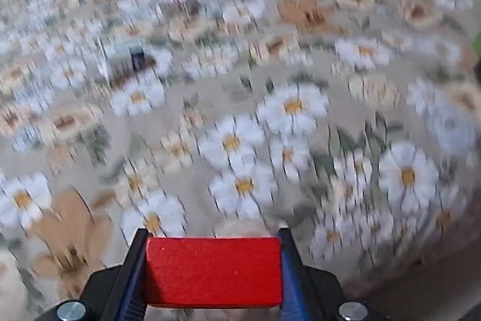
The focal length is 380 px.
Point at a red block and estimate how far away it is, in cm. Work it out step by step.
Position in the image: (189, 273)
Edge pixels: (213, 238), (213, 307)
Size in pixels = 307 - 238 = 69 px
Physical size ≈ 2.0 cm
Depth = focal length × physical size / size in pixels = 380 × 2.0 / 69 = 11.0 cm
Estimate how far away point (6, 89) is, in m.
0.59
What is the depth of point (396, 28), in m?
0.53
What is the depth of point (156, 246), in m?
0.11
